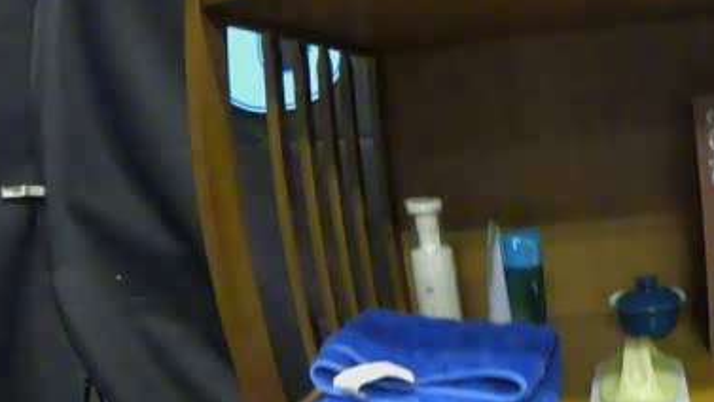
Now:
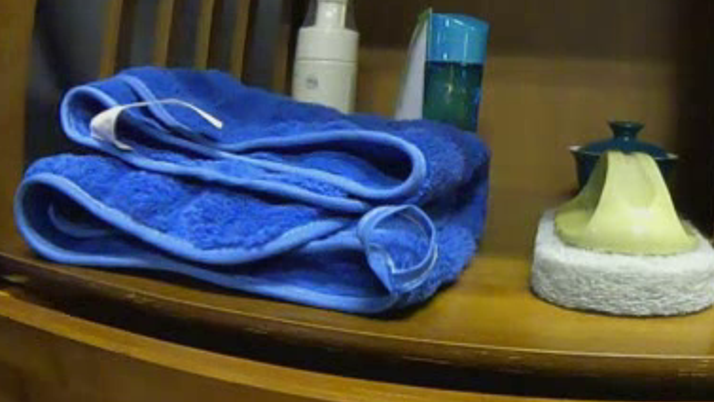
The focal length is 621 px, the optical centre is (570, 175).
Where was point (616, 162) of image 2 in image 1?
[628, 355]
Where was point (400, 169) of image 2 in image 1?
[513, 386]
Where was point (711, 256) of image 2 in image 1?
out of view
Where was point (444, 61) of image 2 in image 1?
[515, 267]
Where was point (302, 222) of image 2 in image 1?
out of view
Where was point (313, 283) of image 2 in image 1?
out of view
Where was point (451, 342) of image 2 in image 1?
out of view
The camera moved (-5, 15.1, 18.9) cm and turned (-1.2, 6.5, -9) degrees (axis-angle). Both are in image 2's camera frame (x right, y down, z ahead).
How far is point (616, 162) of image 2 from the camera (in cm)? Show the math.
In image 1: (628, 355)
Lens distortion: too large to triangulate
Estimated depth ≈ 25.6 cm
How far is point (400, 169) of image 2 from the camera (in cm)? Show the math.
In image 1: (513, 386)
Lens distortion: too large to triangulate
Estimated depth ≈ 21.8 cm
